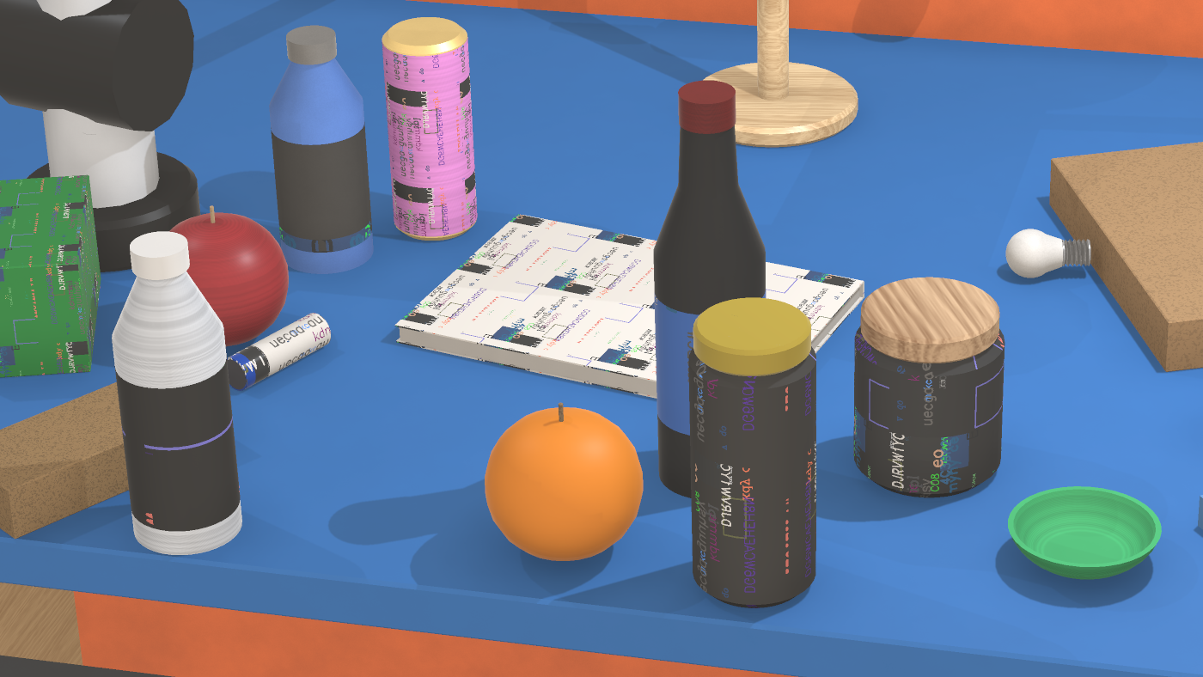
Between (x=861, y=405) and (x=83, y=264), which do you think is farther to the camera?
(x=83, y=264)

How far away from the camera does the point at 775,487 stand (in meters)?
1.683

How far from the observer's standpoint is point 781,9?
2.209m

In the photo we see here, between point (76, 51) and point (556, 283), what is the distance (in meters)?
0.323

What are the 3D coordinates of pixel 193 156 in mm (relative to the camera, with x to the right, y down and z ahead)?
(-272, -121, 2222)

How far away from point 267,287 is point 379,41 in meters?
0.466

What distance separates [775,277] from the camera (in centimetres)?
201.9

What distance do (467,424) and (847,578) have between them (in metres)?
0.268

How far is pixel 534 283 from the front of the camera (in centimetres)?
202.2

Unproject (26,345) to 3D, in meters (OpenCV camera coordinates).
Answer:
(-0.338, 0.004, 1.953)

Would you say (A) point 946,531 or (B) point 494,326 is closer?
(A) point 946,531

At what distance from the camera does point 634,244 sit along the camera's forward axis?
2064 millimetres

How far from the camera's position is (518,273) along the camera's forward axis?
2.034 metres

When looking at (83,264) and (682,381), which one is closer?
(682,381)

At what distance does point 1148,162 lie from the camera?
209.4 cm

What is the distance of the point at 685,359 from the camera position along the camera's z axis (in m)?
1.779

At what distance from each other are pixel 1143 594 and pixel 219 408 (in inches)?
19.42

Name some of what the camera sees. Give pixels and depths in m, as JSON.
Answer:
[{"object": "bowl", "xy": [1083, 531], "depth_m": 1.771}, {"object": "bottle", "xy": [175, 405], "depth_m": 1.741}]
